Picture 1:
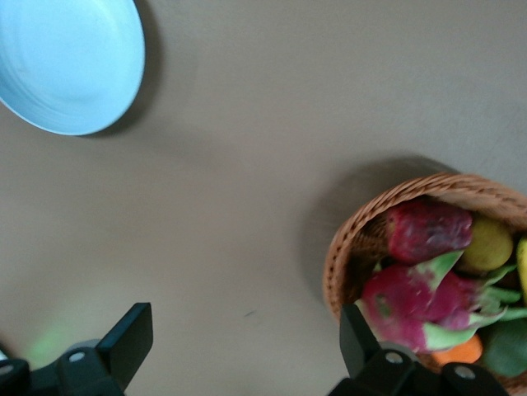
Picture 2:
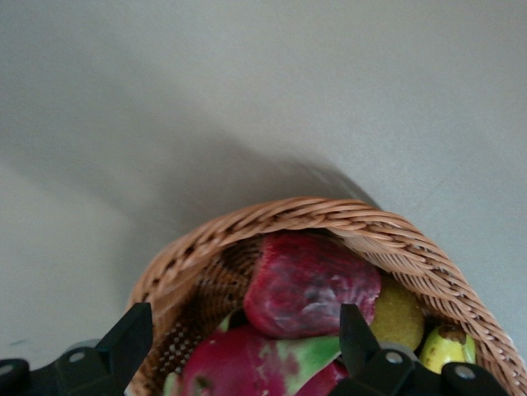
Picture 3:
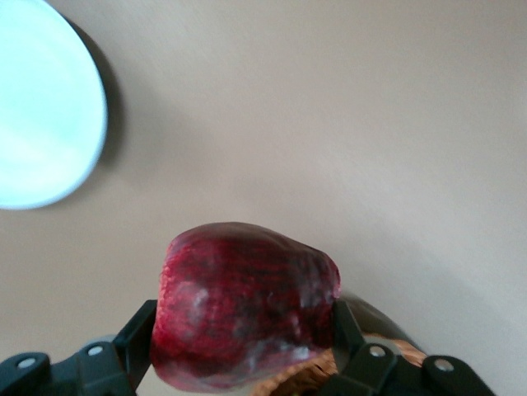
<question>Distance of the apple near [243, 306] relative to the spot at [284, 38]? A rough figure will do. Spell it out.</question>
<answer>two hundred seventy-five millimetres</answer>
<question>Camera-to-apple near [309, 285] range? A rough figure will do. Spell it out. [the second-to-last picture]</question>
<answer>one hundred eighty-four millimetres</answer>
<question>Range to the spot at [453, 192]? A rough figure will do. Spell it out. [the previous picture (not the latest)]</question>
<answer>two hundred forty-nine millimetres</answer>
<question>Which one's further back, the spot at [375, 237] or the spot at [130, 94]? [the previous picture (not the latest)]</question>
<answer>the spot at [130, 94]</answer>
